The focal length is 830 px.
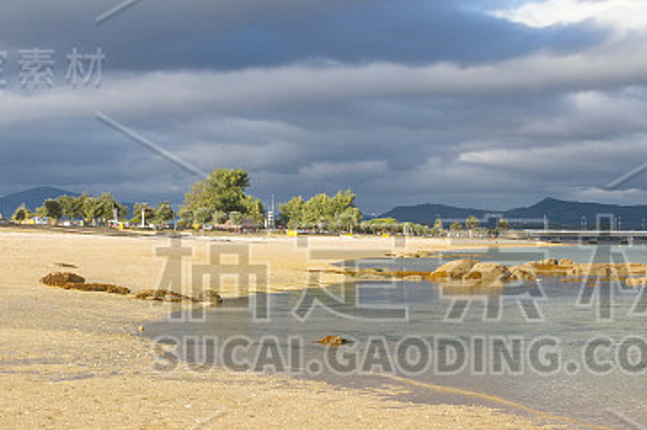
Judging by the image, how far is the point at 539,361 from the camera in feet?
95.1

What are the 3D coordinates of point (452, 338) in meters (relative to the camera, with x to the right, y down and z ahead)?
(5.68, 5.47, 35.66)

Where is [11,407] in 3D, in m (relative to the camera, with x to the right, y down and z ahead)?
(-6.31, 3.98, 17.34)

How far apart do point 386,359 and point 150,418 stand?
12.8m

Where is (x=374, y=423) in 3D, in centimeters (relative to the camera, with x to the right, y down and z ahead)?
(111, 460, 1776)

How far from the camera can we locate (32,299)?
3791 centimetres

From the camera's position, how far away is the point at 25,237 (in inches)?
3149

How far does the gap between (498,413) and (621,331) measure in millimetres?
22661

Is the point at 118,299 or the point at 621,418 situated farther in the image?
the point at 118,299

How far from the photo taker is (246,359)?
88.5 feet

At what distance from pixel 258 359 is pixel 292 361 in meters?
1.11

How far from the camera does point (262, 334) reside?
34.1 meters

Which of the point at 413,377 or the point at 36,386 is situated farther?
the point at 413,377

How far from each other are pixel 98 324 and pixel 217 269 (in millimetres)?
36723

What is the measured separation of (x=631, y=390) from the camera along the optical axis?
924 inches

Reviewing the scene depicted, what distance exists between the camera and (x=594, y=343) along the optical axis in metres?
34.5

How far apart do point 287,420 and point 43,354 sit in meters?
10.0

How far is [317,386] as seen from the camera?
22599 millimetres

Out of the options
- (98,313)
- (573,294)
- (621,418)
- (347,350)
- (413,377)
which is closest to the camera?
(621,418)

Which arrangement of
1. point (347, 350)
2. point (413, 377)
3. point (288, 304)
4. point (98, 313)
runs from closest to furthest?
point (413, 377)
point (347, 350)
point (98, 313)
point (288, 304)

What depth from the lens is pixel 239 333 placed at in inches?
1348

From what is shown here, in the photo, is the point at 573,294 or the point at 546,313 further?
the point at 573,294

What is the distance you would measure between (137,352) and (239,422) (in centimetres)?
1007
